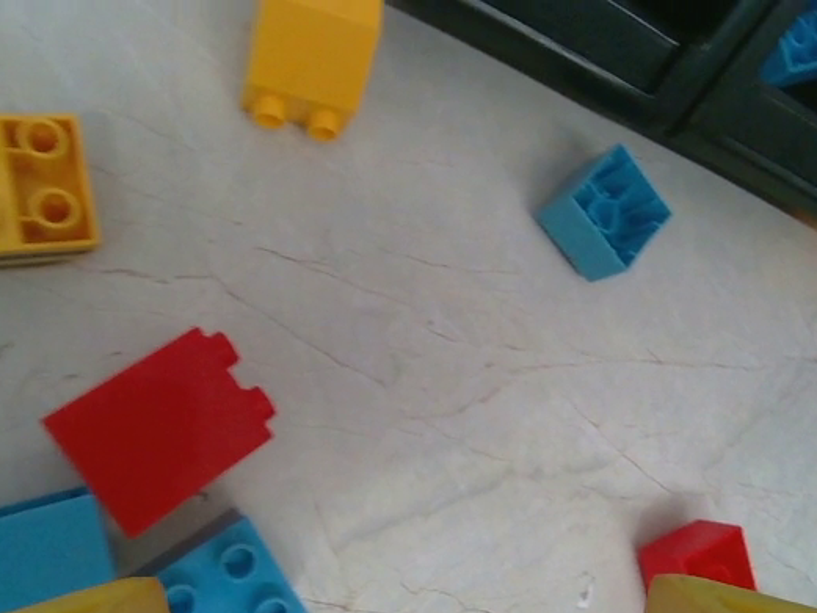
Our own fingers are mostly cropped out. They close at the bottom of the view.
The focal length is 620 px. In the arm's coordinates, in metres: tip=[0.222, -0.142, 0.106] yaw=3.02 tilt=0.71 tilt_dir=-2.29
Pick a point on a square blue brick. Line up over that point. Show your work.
Square blue brick: at (229, 602)
Where the gripper would land: (263, 537)
Offset right in the picture ≈ -0.012 m
Offset up in the picture ≈ -0.012 m
Picture right, in the arm's axes = (cos(yaw), sin(yaw)) = (cos(3.02), sin(3.02)) = (-0.993, 0.121)
Picture up, in the arm's axes = (-sin(yaw), cos(yaw)) = (-0.121, -0.993)
Move = offset right × picture right + offset up × picture up = -0.012 × (-0.993, 0.121) + (-0.012) × (-0.121, -0.993) = (0.013, 0.010) m
Goal = tip + move = (0.222, -0.142) + (0.013, 0.010) = (0.235, -0.132) m
Distance to move = √(0.013² + 0.010²) = 0.016 m
Lined up already (within 0.02 m)? 0.016 < 0.02, so yes
